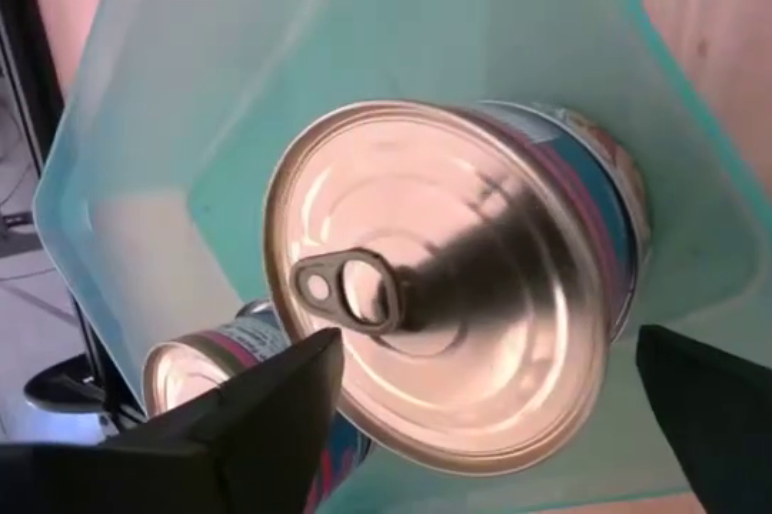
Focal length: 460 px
### what depth is the teal bin at 702,200 at
No need to be exact.
5 inches

### left or right for the teal bin at 702,200
Right

